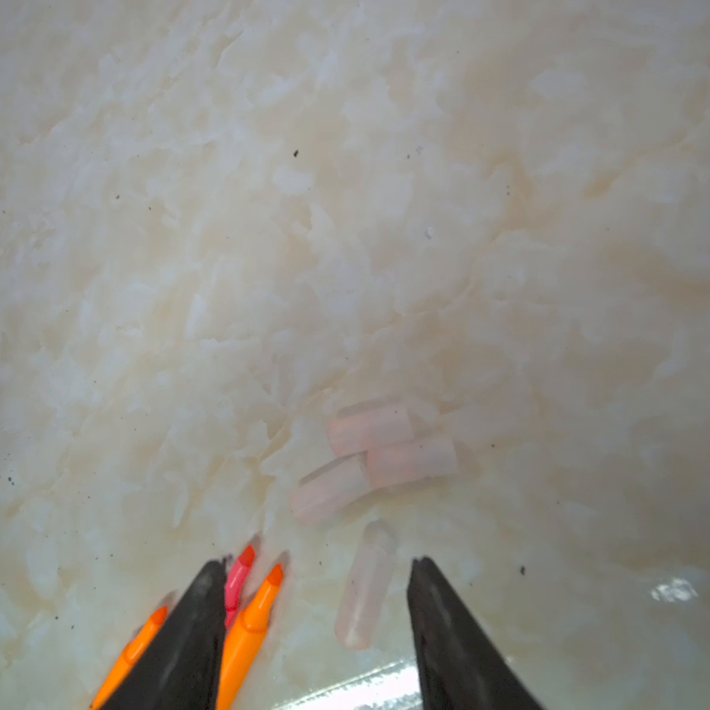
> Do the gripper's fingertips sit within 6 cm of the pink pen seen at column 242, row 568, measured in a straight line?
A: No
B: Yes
A: No
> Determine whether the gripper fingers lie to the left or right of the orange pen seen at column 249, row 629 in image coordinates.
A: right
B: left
A: right
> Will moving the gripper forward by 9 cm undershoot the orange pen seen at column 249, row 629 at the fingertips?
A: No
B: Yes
A: No
